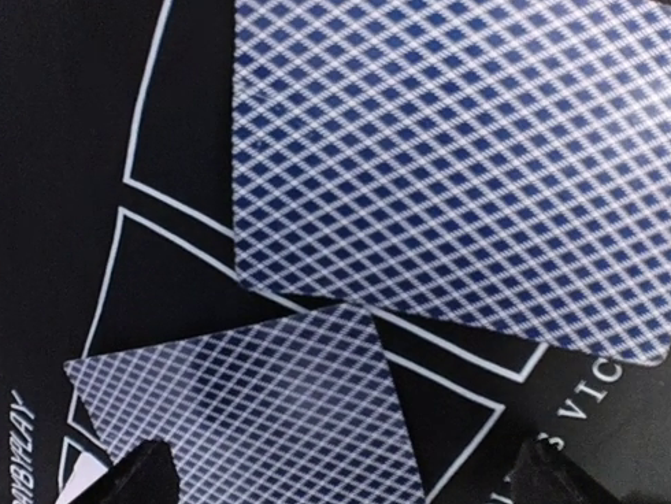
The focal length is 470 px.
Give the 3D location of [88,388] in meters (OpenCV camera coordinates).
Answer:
(-0.066, 0.037, 0.110)

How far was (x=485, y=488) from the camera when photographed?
0.096 meters

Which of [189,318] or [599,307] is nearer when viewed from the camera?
[599,307]

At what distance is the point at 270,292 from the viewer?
9.5 cm

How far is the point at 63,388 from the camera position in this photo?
0.376 feet

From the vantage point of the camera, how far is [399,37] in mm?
69

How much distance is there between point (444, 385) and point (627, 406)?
0.140ft

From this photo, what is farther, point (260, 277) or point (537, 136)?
point (260, 277)

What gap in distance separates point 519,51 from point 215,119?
0.184ft

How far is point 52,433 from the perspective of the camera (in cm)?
12.0

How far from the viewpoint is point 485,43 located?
6.6 cm

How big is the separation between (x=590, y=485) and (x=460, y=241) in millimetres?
52

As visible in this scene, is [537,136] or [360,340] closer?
[537,136]

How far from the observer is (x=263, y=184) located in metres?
0.083

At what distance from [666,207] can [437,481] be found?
76mm

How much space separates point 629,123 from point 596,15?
19 mm

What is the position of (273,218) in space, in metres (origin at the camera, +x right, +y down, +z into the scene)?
(-0.012, -0.006, 0.086)

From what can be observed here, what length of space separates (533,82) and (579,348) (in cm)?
4.8

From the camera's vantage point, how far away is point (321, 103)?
7.6 cm

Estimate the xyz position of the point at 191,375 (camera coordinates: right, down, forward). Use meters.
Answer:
(-0.033, 0.029, 0.102)

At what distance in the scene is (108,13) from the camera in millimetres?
84
